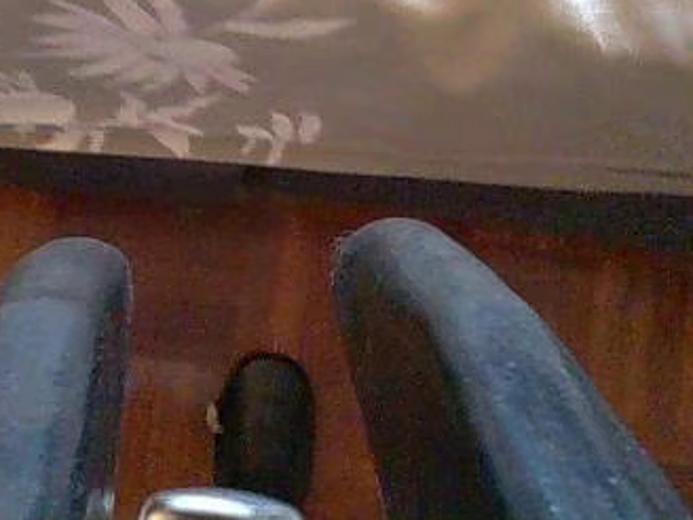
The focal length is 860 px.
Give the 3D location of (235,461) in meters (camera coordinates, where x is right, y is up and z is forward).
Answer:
(-0.086, -0.154, 0.651)

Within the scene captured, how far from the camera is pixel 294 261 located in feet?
2.239

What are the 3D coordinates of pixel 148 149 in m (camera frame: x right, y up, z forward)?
(-0.102, 0.057, 0.423)

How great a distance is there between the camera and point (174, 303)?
0.672 meters

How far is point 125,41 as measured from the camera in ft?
1.065

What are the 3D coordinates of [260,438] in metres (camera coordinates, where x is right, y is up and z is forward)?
(-0.067, -0.136, 0.651)

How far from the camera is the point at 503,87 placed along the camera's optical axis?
1.086 feet

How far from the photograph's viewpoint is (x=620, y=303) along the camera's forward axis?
0.734m

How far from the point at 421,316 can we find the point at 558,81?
0.869ft

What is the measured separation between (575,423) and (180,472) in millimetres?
648

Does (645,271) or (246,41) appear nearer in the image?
(246,41)

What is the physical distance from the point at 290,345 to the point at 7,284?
2.002 ft

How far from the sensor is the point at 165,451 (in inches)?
26.52

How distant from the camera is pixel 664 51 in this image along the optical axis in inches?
12.19

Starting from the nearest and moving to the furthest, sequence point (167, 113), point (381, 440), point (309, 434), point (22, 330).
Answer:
1. point (22, 330)
2. point (381, 440)
3. point (167, 113)
4. point (309, 434)

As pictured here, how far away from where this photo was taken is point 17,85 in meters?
0.361

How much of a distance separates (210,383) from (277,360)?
0.059 metres

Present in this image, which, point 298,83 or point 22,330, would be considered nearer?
point 22,330

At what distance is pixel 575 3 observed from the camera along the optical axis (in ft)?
0.968

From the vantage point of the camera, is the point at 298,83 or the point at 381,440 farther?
the point at 298,83

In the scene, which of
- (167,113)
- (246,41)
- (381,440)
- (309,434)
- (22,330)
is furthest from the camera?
(309,434)

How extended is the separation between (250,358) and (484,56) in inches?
16.14

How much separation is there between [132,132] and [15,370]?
1.169 ft
